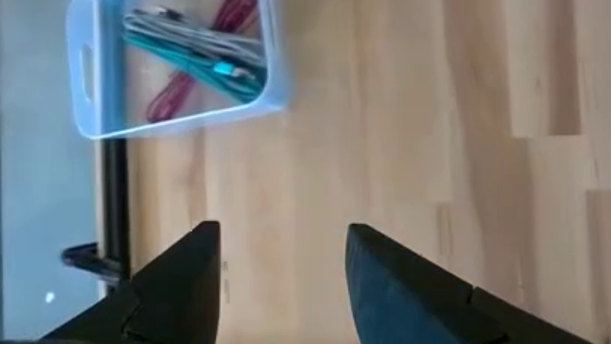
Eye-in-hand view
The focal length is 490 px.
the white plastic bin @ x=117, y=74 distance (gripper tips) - 17.0 inches
